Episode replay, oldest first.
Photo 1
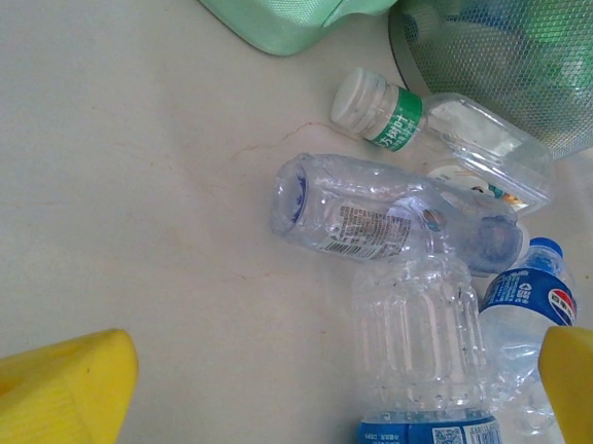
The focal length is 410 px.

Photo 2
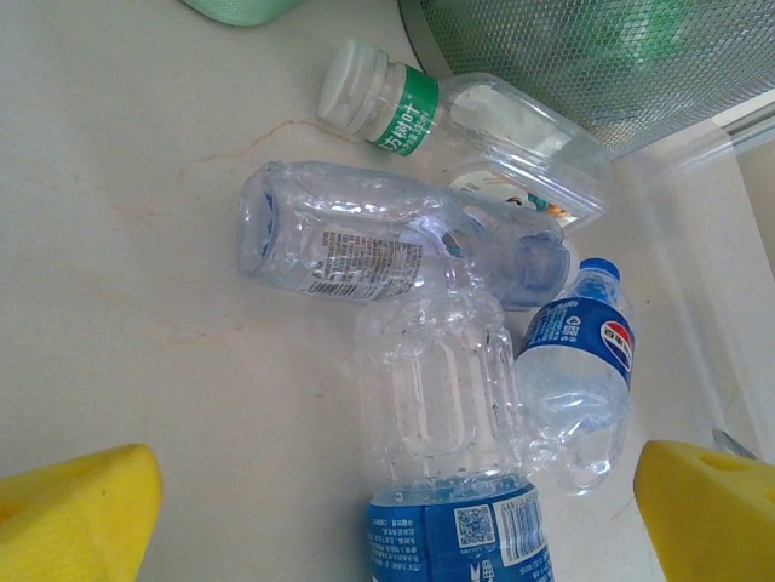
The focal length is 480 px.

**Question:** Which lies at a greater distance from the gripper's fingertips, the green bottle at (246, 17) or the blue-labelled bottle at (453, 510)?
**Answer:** the green bottle

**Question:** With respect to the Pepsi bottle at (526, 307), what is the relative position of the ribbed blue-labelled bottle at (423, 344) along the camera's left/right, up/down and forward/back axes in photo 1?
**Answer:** left 0.073 metres / down 0.001 metres / back 0.056 metres

